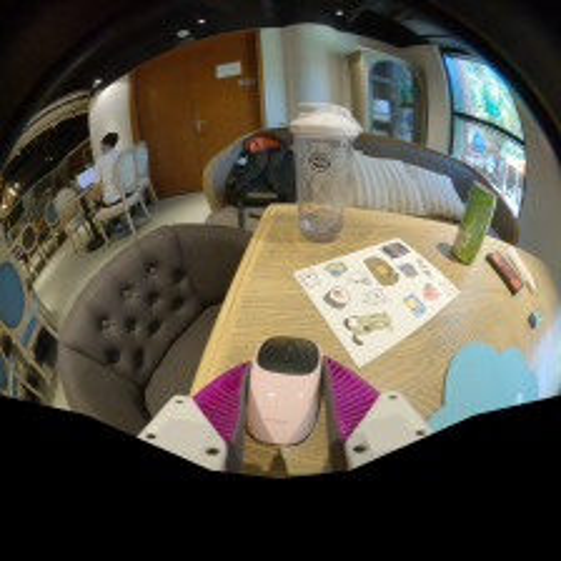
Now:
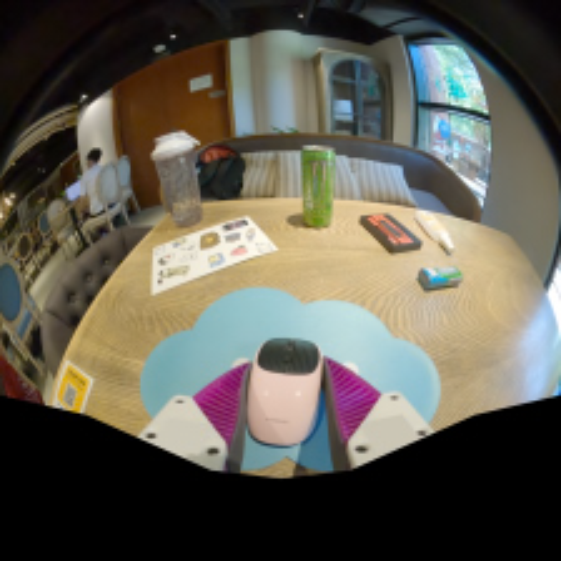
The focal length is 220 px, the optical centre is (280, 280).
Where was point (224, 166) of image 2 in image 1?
[275, 158]
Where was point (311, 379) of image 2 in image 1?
moved
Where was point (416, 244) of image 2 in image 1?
[521, 286]
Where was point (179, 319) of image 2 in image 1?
[420, 399]
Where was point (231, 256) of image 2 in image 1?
[425, 301]
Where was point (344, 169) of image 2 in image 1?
[405, 176]
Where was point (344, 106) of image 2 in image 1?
[382, 106]
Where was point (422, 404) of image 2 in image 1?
out of view
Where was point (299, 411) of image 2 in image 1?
moved
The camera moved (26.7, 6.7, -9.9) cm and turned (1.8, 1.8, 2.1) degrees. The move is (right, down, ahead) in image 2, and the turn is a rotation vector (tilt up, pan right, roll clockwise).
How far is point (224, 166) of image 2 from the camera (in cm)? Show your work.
In image 1: (275, 158)
Lens distortion: too large to triangulate
Depth by eye ≈ 117.9 cm
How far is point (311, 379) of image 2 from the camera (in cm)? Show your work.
In image 1: it moved, so can't triangulate
Depth by eye ≈ 12.4 cm
